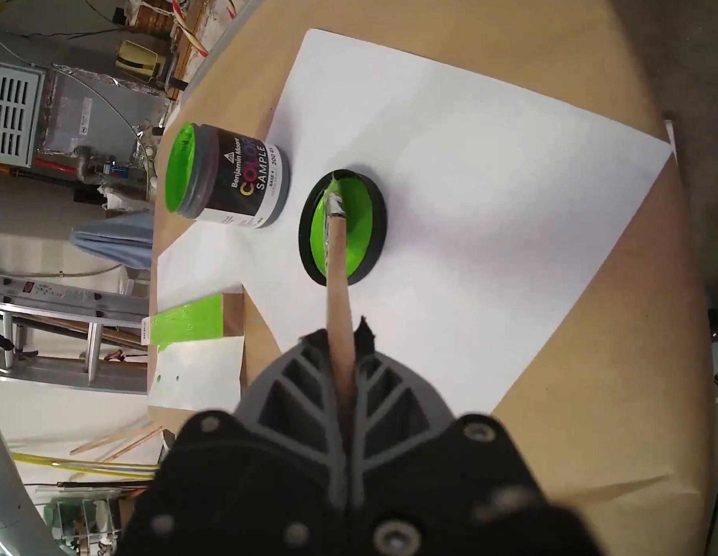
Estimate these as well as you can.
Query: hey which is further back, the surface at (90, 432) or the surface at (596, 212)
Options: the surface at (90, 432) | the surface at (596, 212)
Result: the surface at (90, 432)
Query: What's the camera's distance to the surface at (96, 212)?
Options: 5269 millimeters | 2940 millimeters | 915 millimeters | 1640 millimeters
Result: 1640 millimeters
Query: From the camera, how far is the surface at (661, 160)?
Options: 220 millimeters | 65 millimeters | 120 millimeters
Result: 120 millimeters
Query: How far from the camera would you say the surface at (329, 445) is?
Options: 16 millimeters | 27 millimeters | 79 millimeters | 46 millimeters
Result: 79 millimeters
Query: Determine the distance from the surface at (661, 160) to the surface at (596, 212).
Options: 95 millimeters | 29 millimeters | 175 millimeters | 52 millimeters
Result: 29 millimeters
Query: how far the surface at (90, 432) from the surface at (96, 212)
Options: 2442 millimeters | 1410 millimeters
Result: 1410 millimeters
